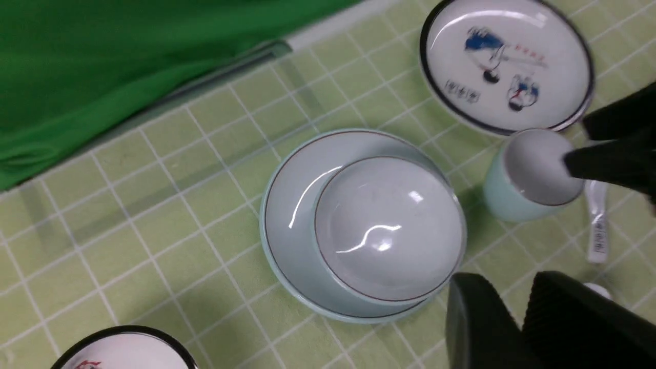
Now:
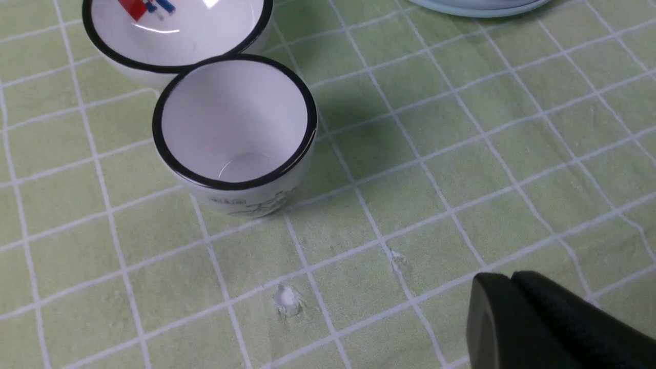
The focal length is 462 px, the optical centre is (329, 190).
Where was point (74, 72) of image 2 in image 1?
out of view
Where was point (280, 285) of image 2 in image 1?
out of view
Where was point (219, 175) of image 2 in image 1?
out of view
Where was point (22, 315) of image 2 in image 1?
out of view
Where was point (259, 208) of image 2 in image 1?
out of view
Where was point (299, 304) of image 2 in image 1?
out of view
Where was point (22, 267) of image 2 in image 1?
out of view
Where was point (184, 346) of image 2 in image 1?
out of view
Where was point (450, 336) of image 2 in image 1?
out of view
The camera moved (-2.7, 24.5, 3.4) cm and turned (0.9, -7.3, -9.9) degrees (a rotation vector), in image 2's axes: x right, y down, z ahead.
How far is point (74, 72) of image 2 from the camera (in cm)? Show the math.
In image 1: out of view, so can't triangulate
Estimated depth ≈ 31.9 cm
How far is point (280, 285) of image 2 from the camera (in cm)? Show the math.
In image 1: out of view, so can't triangulate
Estimated depth ≈ 26.2 cm
